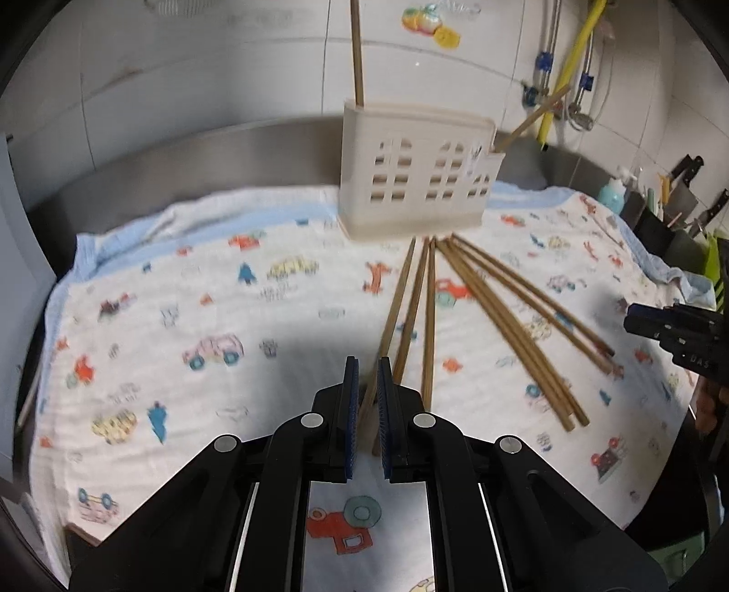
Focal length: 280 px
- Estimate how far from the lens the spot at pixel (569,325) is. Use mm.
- 240 mm
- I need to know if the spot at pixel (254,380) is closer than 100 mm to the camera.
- no
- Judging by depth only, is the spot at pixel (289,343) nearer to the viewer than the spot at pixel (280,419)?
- no
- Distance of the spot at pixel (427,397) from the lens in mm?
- 180 mm
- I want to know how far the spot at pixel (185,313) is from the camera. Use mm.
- 210 mm
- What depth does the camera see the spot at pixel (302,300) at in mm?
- 235 mm
